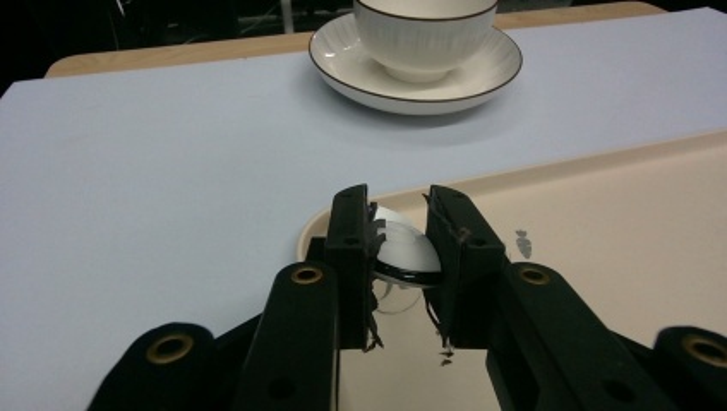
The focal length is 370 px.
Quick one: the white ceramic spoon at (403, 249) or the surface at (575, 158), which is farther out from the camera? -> surface at (575, 158)
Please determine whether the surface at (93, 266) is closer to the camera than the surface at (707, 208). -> Yep.
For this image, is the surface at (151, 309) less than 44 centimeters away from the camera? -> Yep.
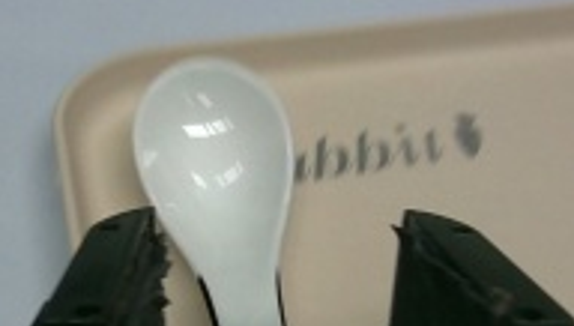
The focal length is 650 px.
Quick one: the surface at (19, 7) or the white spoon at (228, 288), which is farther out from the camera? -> surface at (19, 7)
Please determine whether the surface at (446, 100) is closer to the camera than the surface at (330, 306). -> Nope.
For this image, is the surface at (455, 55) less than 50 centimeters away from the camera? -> Yep.
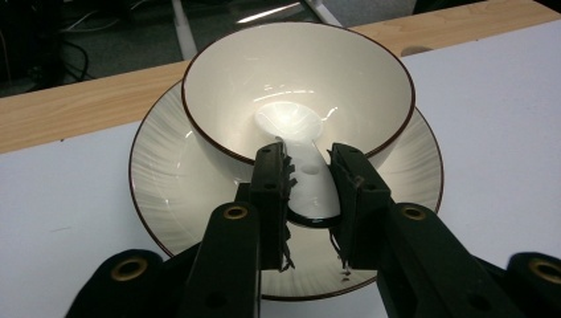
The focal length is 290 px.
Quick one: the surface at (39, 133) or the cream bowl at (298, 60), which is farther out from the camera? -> surface at (39, 133)
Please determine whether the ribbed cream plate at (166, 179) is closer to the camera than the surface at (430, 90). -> Yep.
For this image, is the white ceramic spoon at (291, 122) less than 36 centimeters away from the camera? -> Yep.
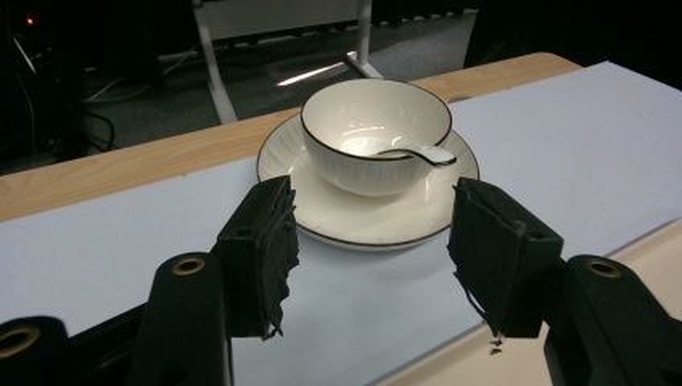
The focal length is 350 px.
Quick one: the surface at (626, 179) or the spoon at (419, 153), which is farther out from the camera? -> surface at (626, 179)
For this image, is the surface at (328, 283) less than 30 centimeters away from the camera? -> Yep.
